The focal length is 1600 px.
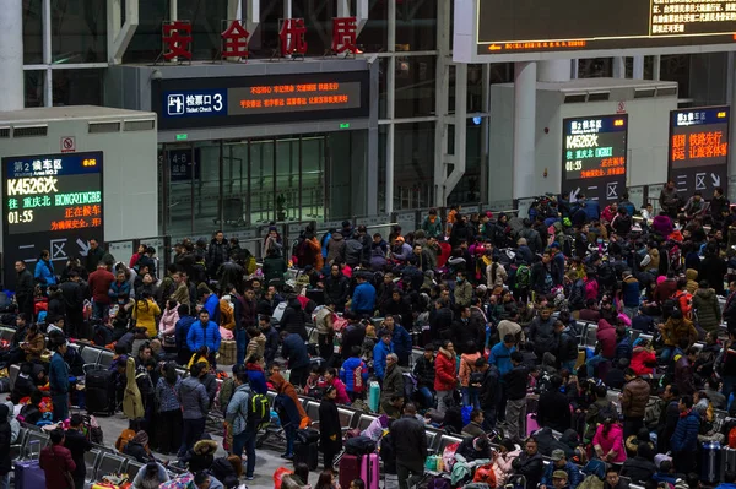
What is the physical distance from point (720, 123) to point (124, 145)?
17.9 metres

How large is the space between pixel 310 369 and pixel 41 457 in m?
5.46

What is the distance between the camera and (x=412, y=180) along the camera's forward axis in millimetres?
42875

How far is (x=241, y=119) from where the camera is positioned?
36750 millimetres

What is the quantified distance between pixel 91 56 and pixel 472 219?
31.5 ft

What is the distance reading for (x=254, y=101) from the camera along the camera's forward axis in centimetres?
3691

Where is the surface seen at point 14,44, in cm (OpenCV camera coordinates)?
(-746, -422, 3369)

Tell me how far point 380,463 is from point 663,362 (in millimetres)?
5041

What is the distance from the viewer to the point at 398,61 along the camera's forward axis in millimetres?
41719

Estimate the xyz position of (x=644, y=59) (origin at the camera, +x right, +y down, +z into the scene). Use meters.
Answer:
(8.23, -5.51, 47.53)

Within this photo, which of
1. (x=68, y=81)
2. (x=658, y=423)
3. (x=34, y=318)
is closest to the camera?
(x=658, y=423)

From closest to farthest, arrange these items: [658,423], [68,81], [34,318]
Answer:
[658,423], [34,318], [68,81]

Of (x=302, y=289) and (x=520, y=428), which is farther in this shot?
(x=302, y=289)

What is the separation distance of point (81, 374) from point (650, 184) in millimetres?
22071

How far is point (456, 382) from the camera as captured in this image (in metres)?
23.0

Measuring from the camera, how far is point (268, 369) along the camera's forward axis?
2412 cm

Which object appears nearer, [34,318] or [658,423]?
[658,423]

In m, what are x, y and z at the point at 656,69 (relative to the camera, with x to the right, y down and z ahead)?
(8.64, -5.25, 47.78)

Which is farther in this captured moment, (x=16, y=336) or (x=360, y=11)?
(x=360, y=11)

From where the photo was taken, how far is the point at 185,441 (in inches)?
838

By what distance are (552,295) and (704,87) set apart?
22.6 metres

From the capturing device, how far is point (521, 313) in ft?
84.3

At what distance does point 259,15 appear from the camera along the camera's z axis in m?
38.2
